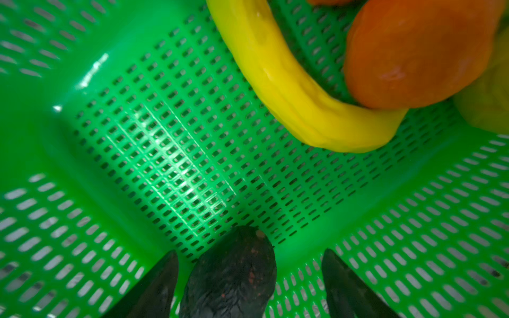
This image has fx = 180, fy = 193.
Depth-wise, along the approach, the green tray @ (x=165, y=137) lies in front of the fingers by 59 millimetres.
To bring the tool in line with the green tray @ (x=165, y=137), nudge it left.
